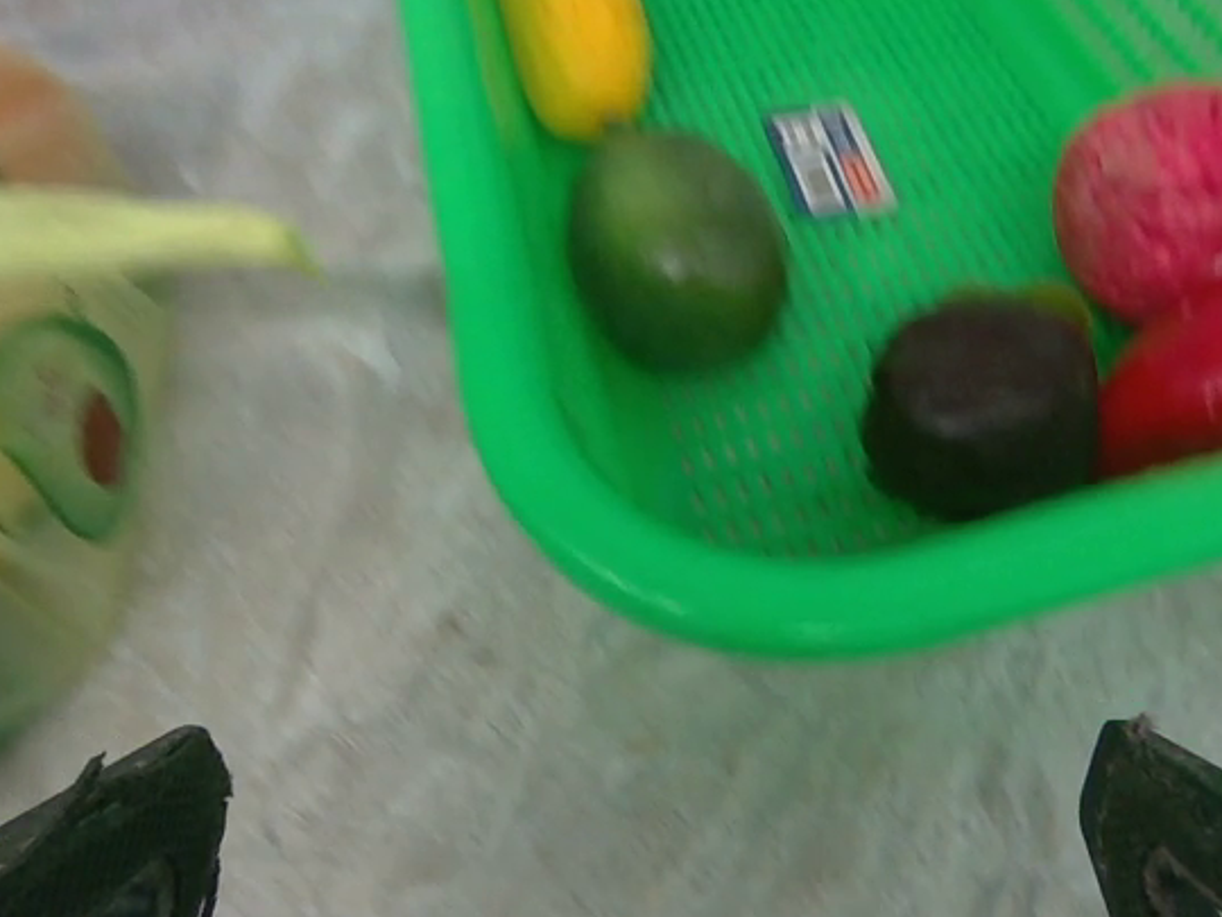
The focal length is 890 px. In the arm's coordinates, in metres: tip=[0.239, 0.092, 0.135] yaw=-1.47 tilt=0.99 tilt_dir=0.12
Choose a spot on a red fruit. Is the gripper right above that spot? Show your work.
Red fruit: pixel (1186, 186)
Spot straight below the gripper: (669, 878)
Error right in the image ≈ 0.136 m
Error up in the image ≈ 0.156 m
Image right, in the arm's axes = (cos(yaw), sin(yaw)) = (cos(-1.47), sin(-1.47)) = (0.101, -0.995)
Image up, in the arm's axes = (-sin(yaw), cos(yaw)) = (0.995, 0.101)
Move = error right × image right + error up × image up = 0.136 × (0.101, -0.995) + 0.156 × (0.995, 0.101) = (0.169, -0.120) m
Target = tip + move = (0.239, 0.092) + (0.169, -0.120) = (0.408, -0.028) m
Length of the move = √(0.169² + (-0.120)²) = 0.207 m
Lined up (within 0.02 m)? 0.207 ≥ 0.02, so no
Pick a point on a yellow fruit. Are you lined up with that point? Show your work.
Yellow fruit: pixel (573, 16)
Spot straight below the gripper: (669, 878)
Error right in the image ≈ -0.028 m
Error up in the image ≈ 0.256 m
Image right, in the arm's axes = (cos(yaw), sin(yaw)) = (cos(-1.47), sin(-1.47)) = (0.101, -0.995)
Image up, in the arm's axes = (-sin(yaw), cos(yaw)) = (0.995, 0.101)
Move = error right × image right + error up × image up = -0.028 × (0.101, -0.995) + 0.256 × (0.995, 0.101) = (0.252, 0.054) m
Target = tip + move = (0.239, 0.092) + (0.252, 0.054) = (0.491, 0.146) m
Length of the move = √(0.252² + 0.054²) = 0.258 m
Lined up (within 0.02 m)? 0.258 ≥ 0.02, so no
